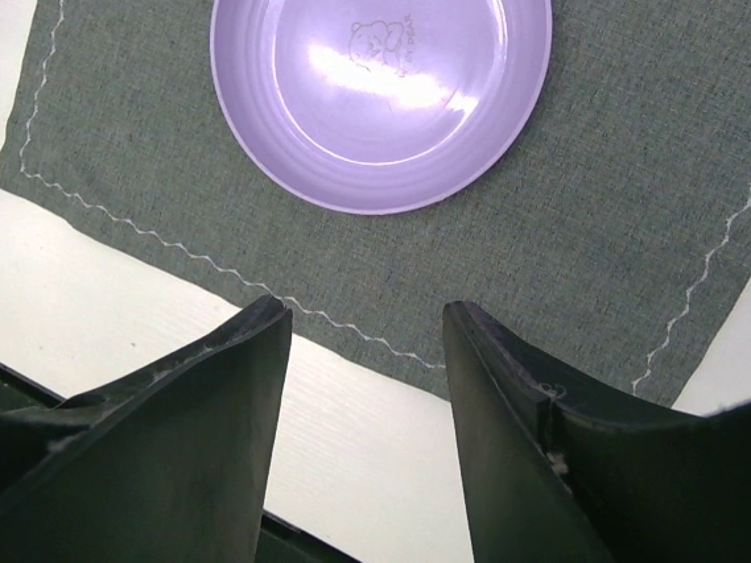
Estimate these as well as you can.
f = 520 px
Q: What is the remaining forward travel for the fingers to reach the purple plate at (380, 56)? Tell me briefly.
A: Around 209 millimeters forward.
Q: Along the direction of approach, how far does the grey placemat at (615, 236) lie ahead of the tips? Tell me briefly.
A: 117 millimeters.
Q: If the gripper were to line up with the grey placemat, would it shift left or right? Tell me briefly.
A: Right, no doubt.
Q: Which side of the fingers is the purple plate on, and how far over? Tell me briefly.
A: 7 millimeters to the right, more or less.
